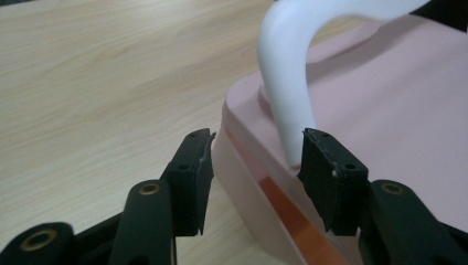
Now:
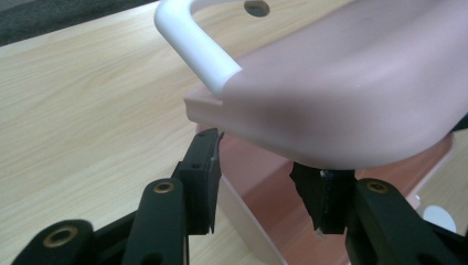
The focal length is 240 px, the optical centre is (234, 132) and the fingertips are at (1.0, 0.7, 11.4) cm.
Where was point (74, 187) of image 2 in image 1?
[82, 162]
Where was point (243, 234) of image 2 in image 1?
[250, 224]
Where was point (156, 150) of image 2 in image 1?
[167, 132]
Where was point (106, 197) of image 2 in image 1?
[114, 175]
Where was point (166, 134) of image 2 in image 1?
[179, 116]
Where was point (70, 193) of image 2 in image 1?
[77, 169]
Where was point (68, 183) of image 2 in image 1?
[76, 158]
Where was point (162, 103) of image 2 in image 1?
[177, 83]
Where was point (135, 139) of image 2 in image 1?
[146, 119]
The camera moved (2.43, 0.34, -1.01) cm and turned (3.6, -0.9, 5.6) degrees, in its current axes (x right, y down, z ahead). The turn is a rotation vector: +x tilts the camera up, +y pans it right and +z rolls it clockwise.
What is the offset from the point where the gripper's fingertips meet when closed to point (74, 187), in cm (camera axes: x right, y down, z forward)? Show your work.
Same point in image 1: (82, 162)
Lens distortion: small
Corrected for the turn = (82, 162) rotated by (-3.6, 0.9, -5.6) degrees = (90, 192)
Disparity in x = 90 - 74 = 16 px
Pixels from centre = 90 - 234 = -144 px
Depth = (focal length * move right - pixels from centre * move ahead) / disparity = (240 * 2.43 - (-144) * (-1.01)) / 16 = (583.2 - 145.44) / 16 = 437.76 / 16 = 27.4 cm
Right of the camera = (x - centre x) * depth / focal length = (74 - 234) * 27.4 / 240 = -18.3 cm
Down from the camera = (y - centre y) * depth / focal length = (187 - 132) * 27.4 / 240 = 6.3 cm
From the fingertips = (right, down, depth) - fingertips = (-18.3, 6.3, 27.4) - (1.0, 0.7, 11.4) = (-19.3, 5.6, 16.0) cm
Would closing now pinch that exact spot? no
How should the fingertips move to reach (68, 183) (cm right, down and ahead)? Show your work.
Same point in image 1: (76, 158)
Lens distortion: small
Corrected for the turn = (76, 158) rotated by (-3.6, 0.9, -5.6) degrees = (84, 188)
Disparity in x = 84 - 68 = 16 px
Pixels from centre = 84 - 234 = -150 px
Depth = (focal length * move right - pixels from centre * move ahead) / disparity = (240 * 2.43 - (-150) * (-1.01)) / 16 = (583.2 - 151.5) / 16 = 431.7 / 16 = 27.0 cm
Right of the camera = (x - centre x) * depth / focal length = (68 - 234) * 27.0 / 240 = -18.7 cm
Down from the camera = (y - centre y) * depth / focal length = (183 - 132) * 27.0 / 240 = 5.7 cm
From the fingertips = (right, down, depth) - fingertips = (-18.7, 5.7, 27.0) - (1.0, 0.7, 11.4) = (-19.7, 5.0, 15.6) cm
Would closing now pinch that exact spot? no
